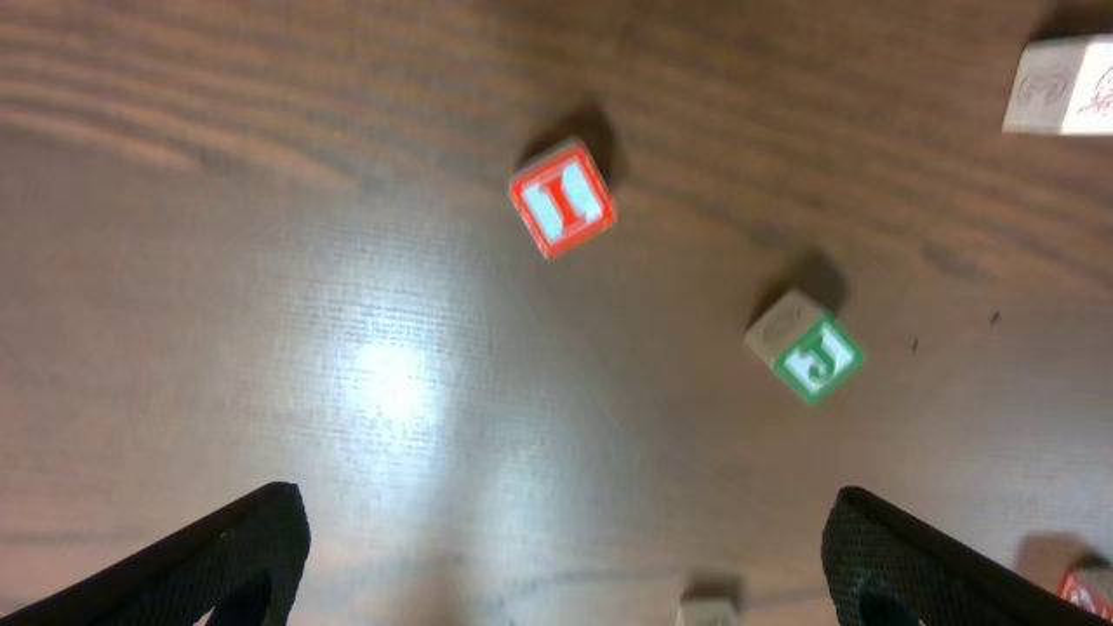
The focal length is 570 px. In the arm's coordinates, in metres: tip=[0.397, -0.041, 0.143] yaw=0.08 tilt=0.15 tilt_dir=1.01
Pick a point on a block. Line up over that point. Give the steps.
Block: at (562, 200)
Going straight down, the gripper lands at: (526, 272)
Error right in the picture ≈ 0.013 m
Error up in the picture ≈ 0.034 m
Picture right, in the arm's axes = (cos(yaw), sin(yaw)) = (cos(0.08), sin(0.08)) = (0.997, 0.080)
Picture up, in the arm's axes = (-sin(yaw), cos(yaw)) = (-0.080, 0.997)
Move = error right · picture right + error up · picture up = 0.013 · (0.997, 0.080) + 0.034 · (-0.080, 0.997) = (0.010, 0.035) m
Goal = tip + move = (0.397, -0.041) + (0.010, 0.035) = (0.407, -0.006) m
Length of the move = √(0.010² + 0.035²) = 0.036 m
Lined up before moving (within 0.02 m)? 0.036 ≥ 0.02, so no
